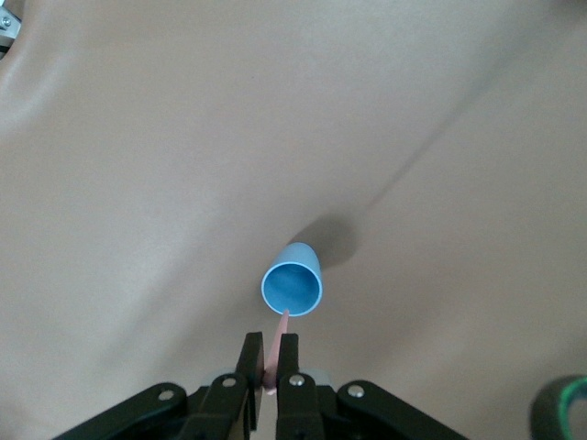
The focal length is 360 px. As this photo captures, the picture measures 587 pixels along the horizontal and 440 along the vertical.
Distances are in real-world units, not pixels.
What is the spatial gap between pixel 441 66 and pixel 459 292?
13.04 inches

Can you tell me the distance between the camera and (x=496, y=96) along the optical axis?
1.502 feet

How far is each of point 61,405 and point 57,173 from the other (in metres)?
0.469

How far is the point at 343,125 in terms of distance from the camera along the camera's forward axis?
486mm

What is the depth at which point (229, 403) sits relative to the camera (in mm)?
106

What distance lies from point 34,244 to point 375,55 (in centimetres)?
60.8

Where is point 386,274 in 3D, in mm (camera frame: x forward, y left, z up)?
(548, -141, -82)

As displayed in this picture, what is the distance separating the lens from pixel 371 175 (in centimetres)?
50.3

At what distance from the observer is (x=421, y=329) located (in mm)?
573

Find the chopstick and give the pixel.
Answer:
[279, 335]

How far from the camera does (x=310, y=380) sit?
0.118 metres

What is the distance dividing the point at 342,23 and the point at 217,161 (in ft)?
0.816

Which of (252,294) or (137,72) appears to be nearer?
(137,72)

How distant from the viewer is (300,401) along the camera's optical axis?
0.105 metres

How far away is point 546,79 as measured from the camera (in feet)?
1.466

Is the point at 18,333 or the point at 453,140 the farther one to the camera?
the point at 18,333

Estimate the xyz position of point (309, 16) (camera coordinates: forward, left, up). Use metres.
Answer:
(0.449, -0.018, 0.262)

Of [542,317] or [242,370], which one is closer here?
[242,370]
